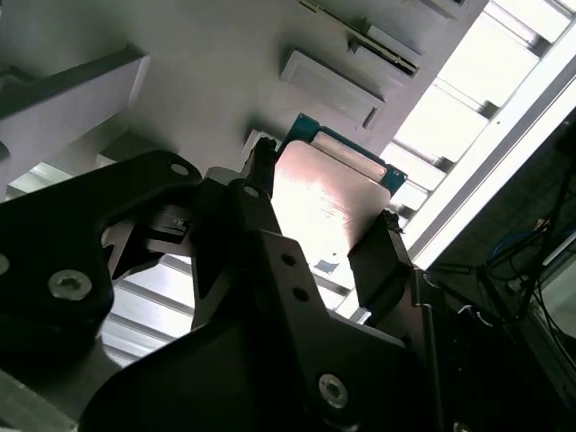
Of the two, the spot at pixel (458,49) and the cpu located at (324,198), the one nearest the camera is the cpu located at (324,198).
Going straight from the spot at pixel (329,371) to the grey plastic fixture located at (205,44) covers 196 millimetres.
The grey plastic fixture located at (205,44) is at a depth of 213 millimetres.
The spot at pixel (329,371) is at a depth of 65 millimetres.
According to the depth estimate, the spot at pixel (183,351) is 65 millimetres from the camera.
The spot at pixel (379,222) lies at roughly 145 millimetres from the camera.
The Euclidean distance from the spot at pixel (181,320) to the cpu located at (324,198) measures 231 millimetres.
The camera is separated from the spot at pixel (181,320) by 326 millimetres.
